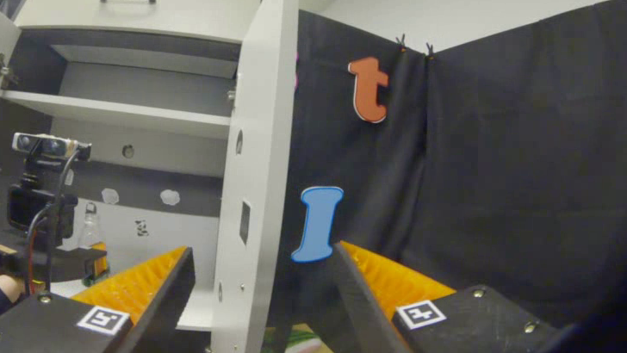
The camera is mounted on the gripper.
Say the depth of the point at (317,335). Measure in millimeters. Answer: 993 millimeters
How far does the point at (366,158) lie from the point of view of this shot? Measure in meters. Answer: 0.954 meters
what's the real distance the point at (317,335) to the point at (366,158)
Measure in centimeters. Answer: 83.8 centimeters
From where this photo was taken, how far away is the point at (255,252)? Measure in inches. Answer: 7.8 inches
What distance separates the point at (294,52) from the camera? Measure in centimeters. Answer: 19.1 centimeters
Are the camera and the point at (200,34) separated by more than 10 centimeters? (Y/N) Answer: Y
